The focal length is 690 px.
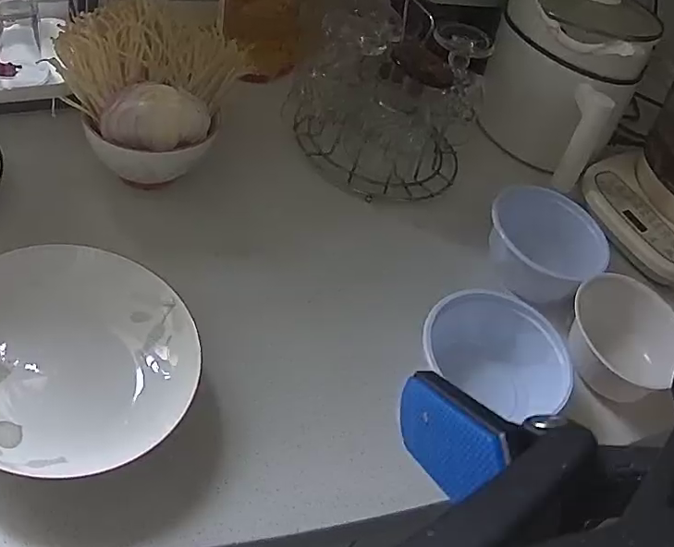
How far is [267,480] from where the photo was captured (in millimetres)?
422

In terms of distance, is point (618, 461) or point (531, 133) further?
point (531, 133)

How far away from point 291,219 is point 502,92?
0.970 ft

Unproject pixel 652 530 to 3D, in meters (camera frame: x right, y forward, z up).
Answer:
(0.039, 0.072, -0.030)

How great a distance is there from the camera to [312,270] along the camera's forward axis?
55.7cm

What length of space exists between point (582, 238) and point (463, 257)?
0.118 metres

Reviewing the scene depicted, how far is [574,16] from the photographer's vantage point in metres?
0.634

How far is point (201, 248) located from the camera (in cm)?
54.4

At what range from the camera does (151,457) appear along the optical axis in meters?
0.410

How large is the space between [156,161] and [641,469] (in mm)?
475

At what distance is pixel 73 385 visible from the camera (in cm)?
41.5

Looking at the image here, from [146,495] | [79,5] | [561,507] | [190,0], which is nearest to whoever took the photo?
[561,507]

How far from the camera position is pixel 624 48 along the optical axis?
0.614 metres

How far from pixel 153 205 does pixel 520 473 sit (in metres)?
0.510

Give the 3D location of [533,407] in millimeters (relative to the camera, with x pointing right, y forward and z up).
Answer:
(148, 494, -99)

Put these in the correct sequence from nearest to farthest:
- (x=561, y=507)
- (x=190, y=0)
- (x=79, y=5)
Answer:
1. (x=561, y=507)
2. (x=79, y=5)
3. (x=190, y=0)

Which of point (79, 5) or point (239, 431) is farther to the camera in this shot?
point (79, 5)

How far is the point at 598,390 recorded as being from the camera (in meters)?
0.530

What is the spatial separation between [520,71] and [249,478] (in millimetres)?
494

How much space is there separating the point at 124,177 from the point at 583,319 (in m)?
0.402

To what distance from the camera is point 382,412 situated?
480 mm

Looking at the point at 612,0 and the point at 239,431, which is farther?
the point at 612,0

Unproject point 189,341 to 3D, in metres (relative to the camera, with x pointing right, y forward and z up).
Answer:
(-0.094, 0.435, -0.044)
